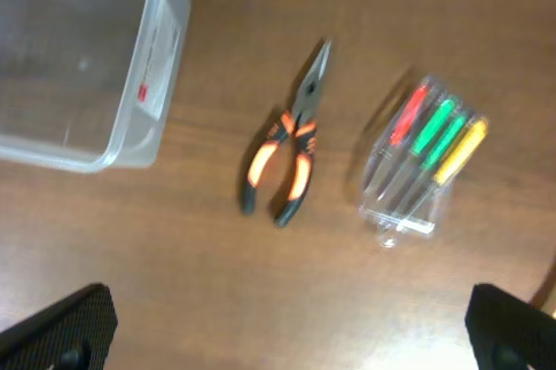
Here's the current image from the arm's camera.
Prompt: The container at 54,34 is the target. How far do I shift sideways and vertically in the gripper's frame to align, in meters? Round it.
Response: Shift 0.22 meters left and 0.04 meters up.

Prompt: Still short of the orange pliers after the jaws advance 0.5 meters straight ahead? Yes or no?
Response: No

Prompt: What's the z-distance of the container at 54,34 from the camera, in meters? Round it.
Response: Looks like 0.35 meters.

